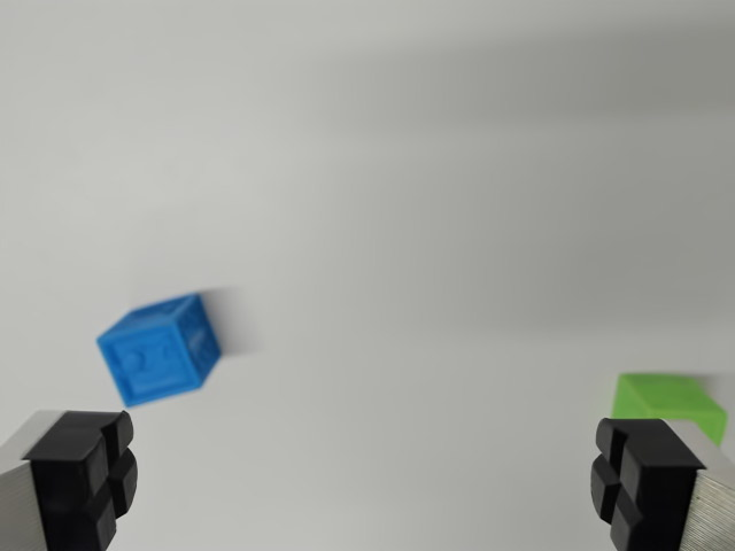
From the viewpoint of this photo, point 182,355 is 15 inches away.
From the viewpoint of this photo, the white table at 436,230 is 16 inches away.
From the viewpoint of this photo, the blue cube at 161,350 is 15 inches away.
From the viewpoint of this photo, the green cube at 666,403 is 15 inches away.
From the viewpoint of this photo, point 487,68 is 15 inches away.
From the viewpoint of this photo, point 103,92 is 15 inches away.
